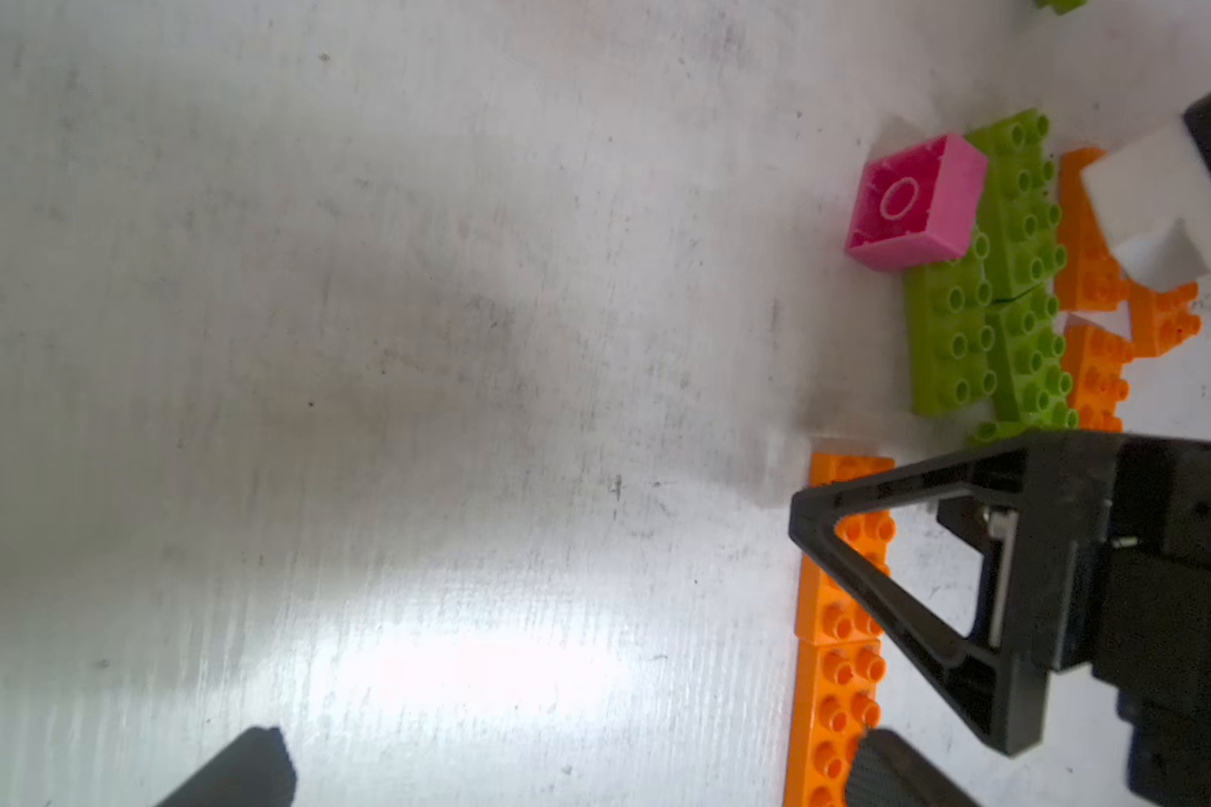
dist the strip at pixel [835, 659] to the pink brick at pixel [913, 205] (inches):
5.7
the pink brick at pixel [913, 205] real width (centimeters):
3.8
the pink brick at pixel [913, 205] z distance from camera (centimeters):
18.7
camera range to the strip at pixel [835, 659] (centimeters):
20.4
